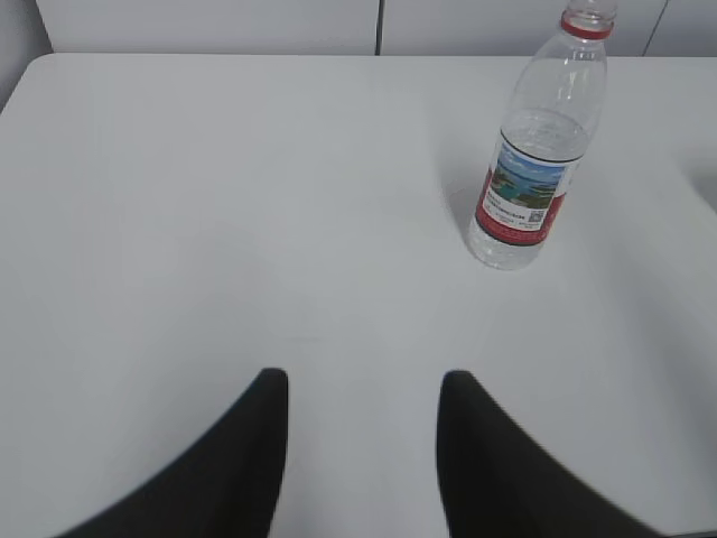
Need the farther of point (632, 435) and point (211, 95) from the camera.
Between point (211, 95) and point (632, 435), the one that lies farther from the camera is point (211, 95).
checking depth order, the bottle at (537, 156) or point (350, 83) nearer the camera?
For the bottle at (537, 156) versus point (350, 83), closer to the camera is the bottle at (537, 156).
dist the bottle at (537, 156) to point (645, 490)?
The direct distance between the bottle at (537, 156) and point (645, 490) works out to 0.224 m.
